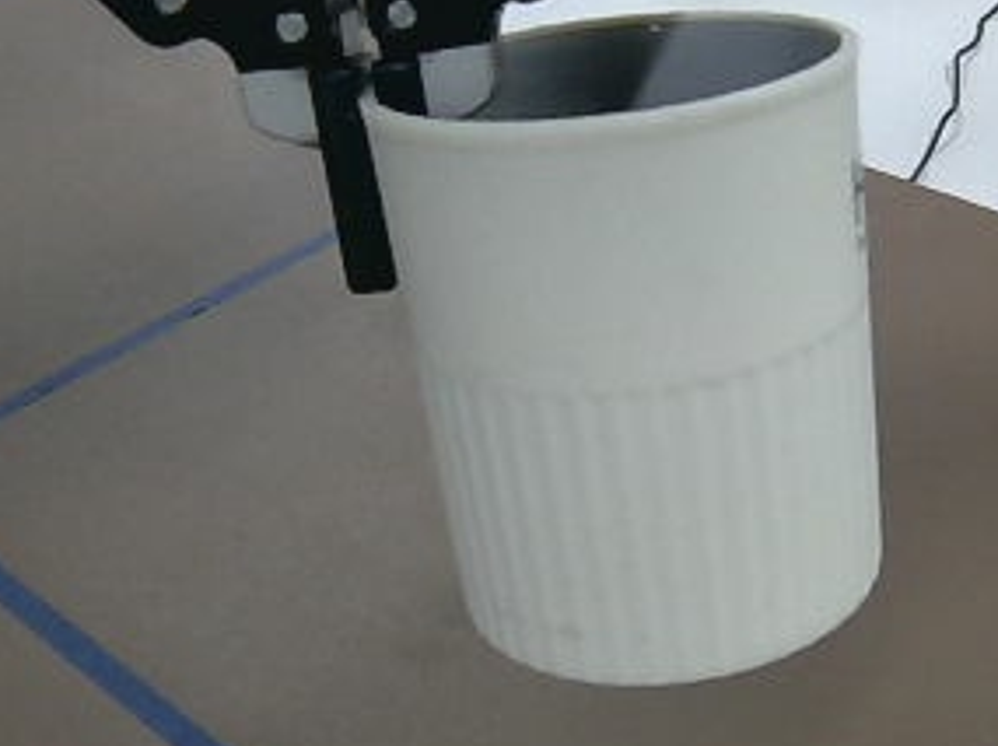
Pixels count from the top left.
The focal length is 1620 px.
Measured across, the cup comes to three inches.
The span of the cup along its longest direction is five inches.
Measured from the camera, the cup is eleven inches away.
